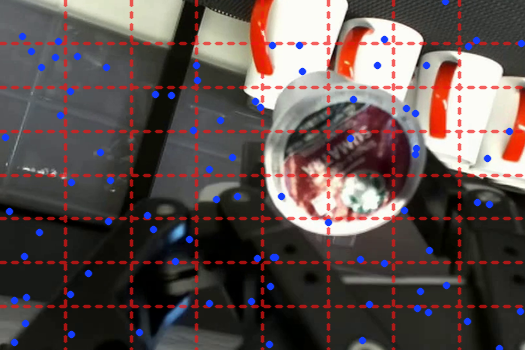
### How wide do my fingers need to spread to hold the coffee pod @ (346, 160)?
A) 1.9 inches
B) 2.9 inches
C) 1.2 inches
A) 1.9 inches

